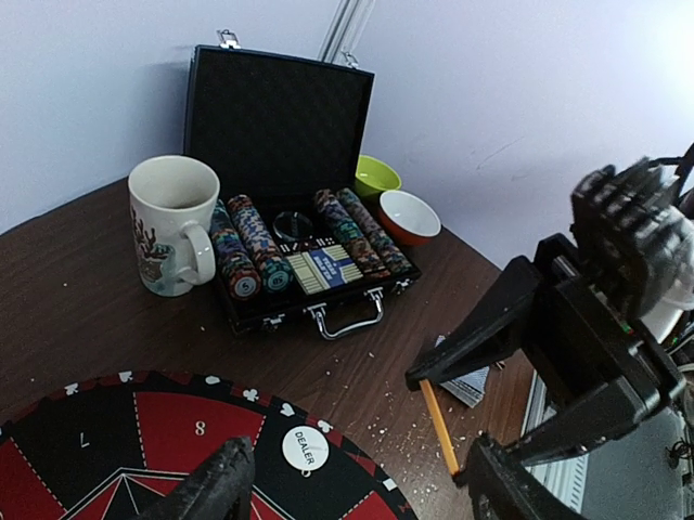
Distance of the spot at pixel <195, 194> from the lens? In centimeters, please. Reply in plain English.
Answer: About 36.2 cm.
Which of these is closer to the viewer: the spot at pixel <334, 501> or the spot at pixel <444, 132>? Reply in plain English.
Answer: I'd say the spot at pixel <334, 501>.
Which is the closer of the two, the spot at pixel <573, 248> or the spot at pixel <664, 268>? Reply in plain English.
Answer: I'd say the spot at pixel <664, 268>.
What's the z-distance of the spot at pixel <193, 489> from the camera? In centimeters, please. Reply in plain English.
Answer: I'd say 6.4 cm.
